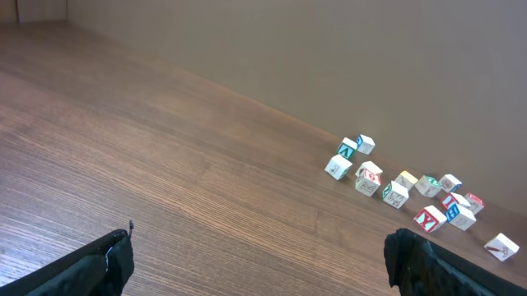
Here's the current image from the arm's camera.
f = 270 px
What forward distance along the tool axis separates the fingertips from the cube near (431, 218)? Depth-wise, along the approach, the cube near (431, 218) lies in front of the fingers by 26.8 cm.
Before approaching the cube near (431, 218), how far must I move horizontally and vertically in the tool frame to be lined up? To center the cube near (431, 218) on the tool axis, the gripper moves 27.3 cm right and 21.9 cm down.
